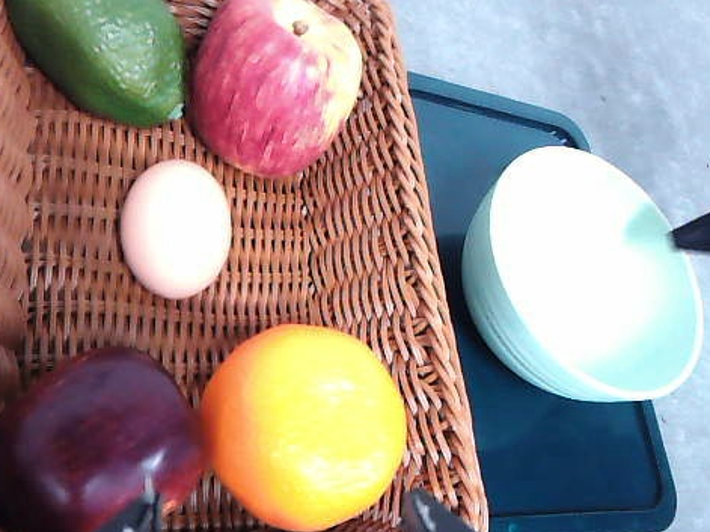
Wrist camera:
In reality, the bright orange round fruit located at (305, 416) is 7.2 cm wide.
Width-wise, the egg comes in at 4.3 cm.
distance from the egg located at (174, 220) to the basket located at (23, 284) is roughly 6.4 cm
